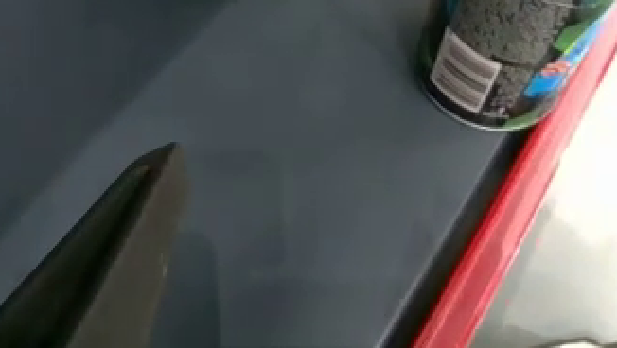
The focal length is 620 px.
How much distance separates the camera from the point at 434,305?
Roughly 8.9in
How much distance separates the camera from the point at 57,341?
Roughly 3.3in
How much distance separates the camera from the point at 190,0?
Roughly 11.1in
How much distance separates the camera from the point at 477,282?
Roughly 9.5in
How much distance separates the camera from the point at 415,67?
Roughly 10.6in
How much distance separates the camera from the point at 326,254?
Roughly 9.0in
